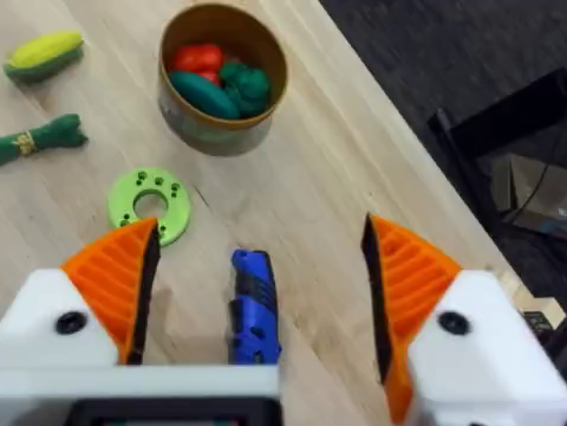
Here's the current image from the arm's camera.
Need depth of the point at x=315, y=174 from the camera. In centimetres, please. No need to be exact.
Around 57 cm
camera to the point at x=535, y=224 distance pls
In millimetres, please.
Around 1816 mm
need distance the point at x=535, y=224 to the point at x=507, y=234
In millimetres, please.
Around 114 mm
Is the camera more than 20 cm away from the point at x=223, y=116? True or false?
True
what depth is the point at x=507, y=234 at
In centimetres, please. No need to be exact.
Around 183 cm
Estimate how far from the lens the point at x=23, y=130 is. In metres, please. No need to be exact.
Around 0.45 m
